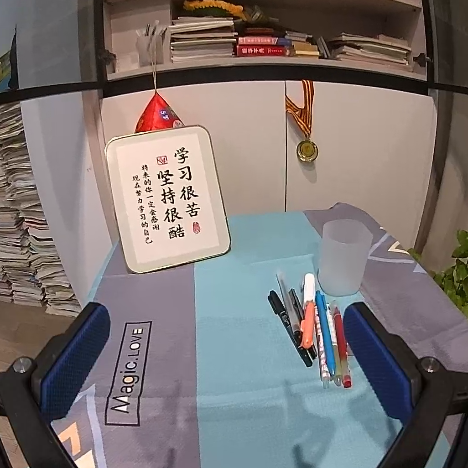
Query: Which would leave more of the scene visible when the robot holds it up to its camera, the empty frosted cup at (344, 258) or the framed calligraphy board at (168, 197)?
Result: The empty frosted cup
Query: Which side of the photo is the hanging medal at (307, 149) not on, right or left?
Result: Left
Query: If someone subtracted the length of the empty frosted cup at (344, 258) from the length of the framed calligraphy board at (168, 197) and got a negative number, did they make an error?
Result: Yes
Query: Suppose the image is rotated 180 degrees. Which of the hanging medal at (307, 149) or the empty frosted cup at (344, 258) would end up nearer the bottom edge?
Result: The hanging medal
